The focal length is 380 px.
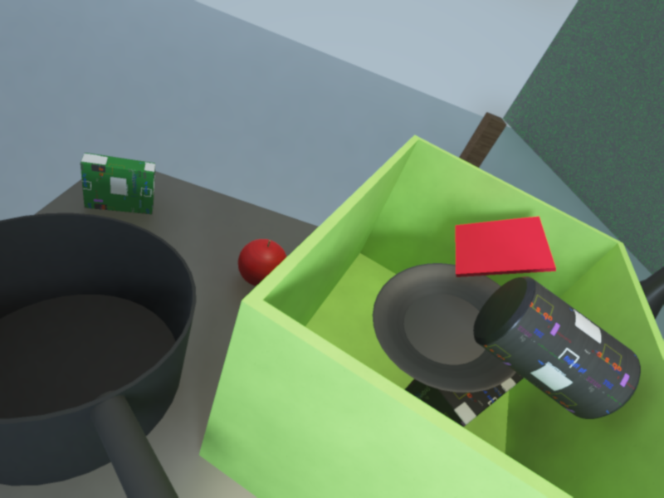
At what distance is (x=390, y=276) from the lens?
0.63m

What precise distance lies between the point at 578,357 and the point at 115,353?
423mm

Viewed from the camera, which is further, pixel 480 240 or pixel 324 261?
pixel 480 240

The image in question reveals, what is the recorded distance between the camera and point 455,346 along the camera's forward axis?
390 millimetres

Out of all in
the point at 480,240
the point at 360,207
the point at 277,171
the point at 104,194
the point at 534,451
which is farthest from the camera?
the point at 277,171

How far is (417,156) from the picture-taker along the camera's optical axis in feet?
1.73

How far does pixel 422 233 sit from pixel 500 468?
0.42 m

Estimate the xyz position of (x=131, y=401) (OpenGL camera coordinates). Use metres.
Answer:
(-0.145, -0.110, -0.273)

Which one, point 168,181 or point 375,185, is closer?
point 375,185

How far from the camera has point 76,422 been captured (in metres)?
0.25

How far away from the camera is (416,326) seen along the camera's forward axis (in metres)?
0.41

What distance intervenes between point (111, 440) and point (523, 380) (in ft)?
1.58

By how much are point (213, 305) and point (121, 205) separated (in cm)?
20.7

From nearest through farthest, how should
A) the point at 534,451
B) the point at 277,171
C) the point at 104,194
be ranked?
the point at 534,451 < the point at 104,194 < the point at 277,171

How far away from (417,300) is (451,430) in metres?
0.24

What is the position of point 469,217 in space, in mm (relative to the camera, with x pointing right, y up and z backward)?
(196, 44, -538)

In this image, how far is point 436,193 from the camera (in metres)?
0.54

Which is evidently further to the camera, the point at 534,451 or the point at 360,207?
the point at 534,451

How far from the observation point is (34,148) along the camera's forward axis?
155.6 centimetres

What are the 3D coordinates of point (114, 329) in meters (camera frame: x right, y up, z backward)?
(-0.232, -0.086, -0.403)

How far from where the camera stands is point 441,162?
517 millimetres

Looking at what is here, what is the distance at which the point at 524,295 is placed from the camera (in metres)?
0.31

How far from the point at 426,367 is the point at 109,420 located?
0.876ft
